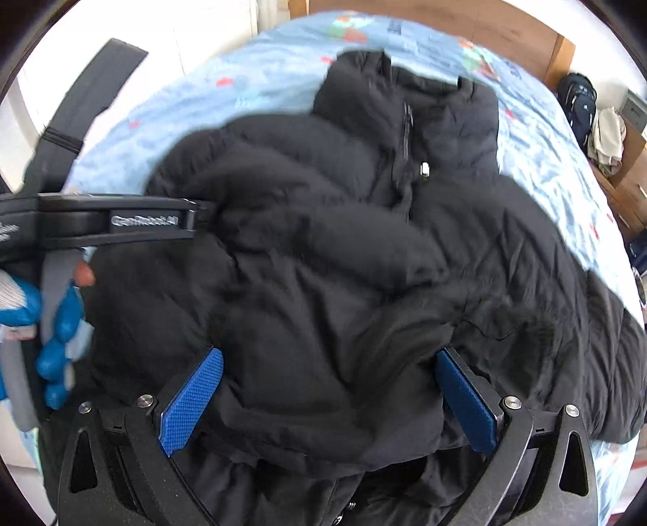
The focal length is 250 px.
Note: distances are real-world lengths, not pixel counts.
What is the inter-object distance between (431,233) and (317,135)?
0.145 m

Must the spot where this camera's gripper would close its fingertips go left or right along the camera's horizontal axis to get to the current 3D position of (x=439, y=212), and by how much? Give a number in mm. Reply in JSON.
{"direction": "right", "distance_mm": 99}

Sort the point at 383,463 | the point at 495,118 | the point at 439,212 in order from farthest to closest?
1. the point at 495,118
2. the point at 439,212
3. the point at 383,463

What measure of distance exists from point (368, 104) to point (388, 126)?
0.040 meters

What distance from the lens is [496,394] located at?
67 millimetres

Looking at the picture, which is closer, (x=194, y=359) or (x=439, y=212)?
(x=194, y=359)

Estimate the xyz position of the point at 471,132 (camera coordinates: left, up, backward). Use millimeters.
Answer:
(-179, 178, -236)

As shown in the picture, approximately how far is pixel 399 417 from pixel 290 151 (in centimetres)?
22.1

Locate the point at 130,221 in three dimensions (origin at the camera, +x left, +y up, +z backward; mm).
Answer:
(90, 24, -84)

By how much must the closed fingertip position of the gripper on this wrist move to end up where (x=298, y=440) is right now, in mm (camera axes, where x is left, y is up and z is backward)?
(14, -34, 40)

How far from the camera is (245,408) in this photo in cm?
9.9

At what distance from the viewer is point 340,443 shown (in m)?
0.087

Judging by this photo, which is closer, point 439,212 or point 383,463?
point 383,463

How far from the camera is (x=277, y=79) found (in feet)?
1.388

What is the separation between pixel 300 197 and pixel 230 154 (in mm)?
81

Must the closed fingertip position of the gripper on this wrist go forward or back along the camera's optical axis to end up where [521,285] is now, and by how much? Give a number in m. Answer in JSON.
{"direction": "forward", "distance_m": 0.047}

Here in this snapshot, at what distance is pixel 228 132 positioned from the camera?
0.637ft

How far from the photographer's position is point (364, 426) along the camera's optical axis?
91mm

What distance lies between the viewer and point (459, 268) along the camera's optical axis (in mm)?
183

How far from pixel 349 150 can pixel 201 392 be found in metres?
0.227

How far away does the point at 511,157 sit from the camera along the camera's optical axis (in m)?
0.327

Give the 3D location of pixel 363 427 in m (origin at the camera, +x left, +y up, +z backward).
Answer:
(-0.015, -0.065, -0.091)

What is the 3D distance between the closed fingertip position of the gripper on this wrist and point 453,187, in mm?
187

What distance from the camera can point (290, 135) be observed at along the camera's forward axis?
0.710 feet

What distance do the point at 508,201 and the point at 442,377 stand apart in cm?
19.7

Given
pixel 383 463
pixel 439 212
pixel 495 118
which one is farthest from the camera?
pixel 495 118

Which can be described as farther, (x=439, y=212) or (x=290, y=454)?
(x=439, y=212)
